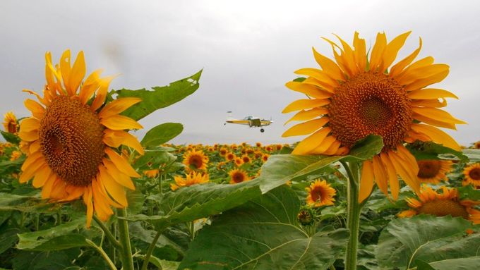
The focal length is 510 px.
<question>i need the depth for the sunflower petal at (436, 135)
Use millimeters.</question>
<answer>Roughly 719 millimeters.</answer>
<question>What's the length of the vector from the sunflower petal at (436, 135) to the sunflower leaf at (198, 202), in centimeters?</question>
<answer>Roughly 34.5 centimeters.</answer>
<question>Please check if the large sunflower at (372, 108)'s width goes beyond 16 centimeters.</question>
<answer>Yes.</answer>
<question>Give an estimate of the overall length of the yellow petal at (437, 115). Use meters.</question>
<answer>Roughly 0.079 meters.</answer>
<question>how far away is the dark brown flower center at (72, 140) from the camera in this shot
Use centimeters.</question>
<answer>Roughly 76.2 centimeters.</answer>
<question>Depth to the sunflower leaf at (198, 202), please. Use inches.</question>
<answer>Roughly 28.1 inches.</answer>
